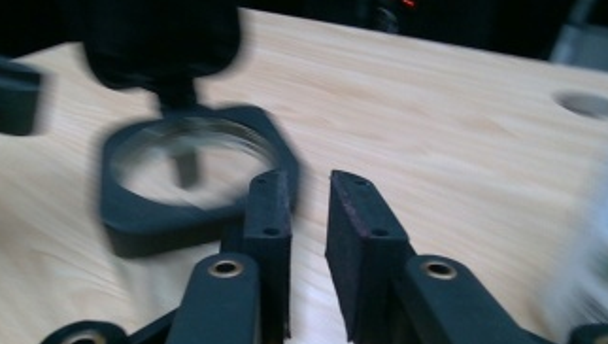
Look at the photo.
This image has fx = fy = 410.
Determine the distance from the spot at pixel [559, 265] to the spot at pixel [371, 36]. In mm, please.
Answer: The vector from the spot at pixel [559, 265] to the spot at pixel [371, 36] has a length of 404 mm.
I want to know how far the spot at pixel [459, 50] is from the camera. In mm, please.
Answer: The distance between the lens and the spot at pixel [459, 50] is 481 mm.
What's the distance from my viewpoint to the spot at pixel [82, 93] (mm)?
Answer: The estimated depth of the spot at pixel [82, 93] from the camera is 387 mm.
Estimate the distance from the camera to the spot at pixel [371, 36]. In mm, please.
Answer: Relative to the camera, the spot at pixel [371, 36] sits at a depth of 519 mm.
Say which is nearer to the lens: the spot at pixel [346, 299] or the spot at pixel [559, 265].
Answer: Of the spot at pixel [346, 299] and the spot at pixel [559, 265], the lower depth value goes to the spot at pixel [346, 299].
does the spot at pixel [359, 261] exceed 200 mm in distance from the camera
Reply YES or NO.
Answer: NO
